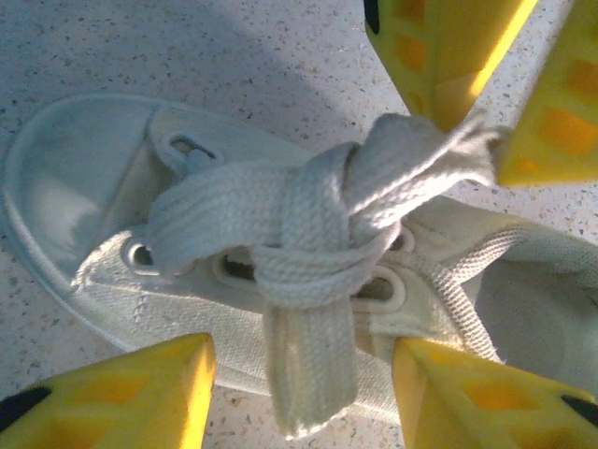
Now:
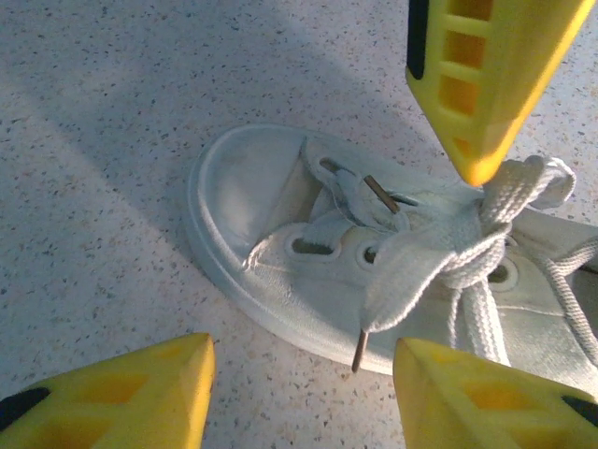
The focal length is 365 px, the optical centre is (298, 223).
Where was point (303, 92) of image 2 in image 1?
[184, 52]
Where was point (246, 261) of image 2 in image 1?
[74, 280]
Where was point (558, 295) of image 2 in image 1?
[454, 314]
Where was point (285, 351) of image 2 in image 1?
hidden
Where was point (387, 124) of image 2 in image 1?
[288, 90]
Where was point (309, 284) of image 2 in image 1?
[160, 305]
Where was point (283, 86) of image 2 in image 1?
[159, 45]
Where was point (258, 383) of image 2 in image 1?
hidden
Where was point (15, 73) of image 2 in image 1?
out of view
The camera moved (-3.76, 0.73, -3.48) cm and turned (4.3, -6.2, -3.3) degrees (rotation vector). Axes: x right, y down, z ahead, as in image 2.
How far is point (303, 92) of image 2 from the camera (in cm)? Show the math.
Match in image 1: (184, 52)
Lens distortion: small
Corrected for the turn = (184, 52) rotated by (-4.3, 6.2, 3.3) degrees = (238, 83)
Parallax in x = 238 - 303 = -65 px
Pixels from centre = 238 - 298 = -60 px
Depth = (focal length * move right - pixels from centre * move ahead) / parallax = (365 * (-3.76) - (-60) * (-3.48)) / (-65) = (-1372.4 - 208.8) / (-65) = -1581.2 / (-65) = 24.3 cm
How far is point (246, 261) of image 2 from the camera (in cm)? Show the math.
Match in image 1: (74, 280)
Lens distortion: small
Corrected for the turn = (74, 280) rotated by (-4.3, 6.2, 3.3) degrees = (119, 293)
Parallax in x = 119 - 246 = -127 px
Pixels from centre = 119 - 298 = -179 px
Depth = (focal length * move right - pixels from centre * move ahead) / parallax = (365 * (-3.76) - (-179) * (-3.48)) / (-127) = (-1372.4 - 622.92) / (-127) = -1995.32 / (-127) = 15.7 cm
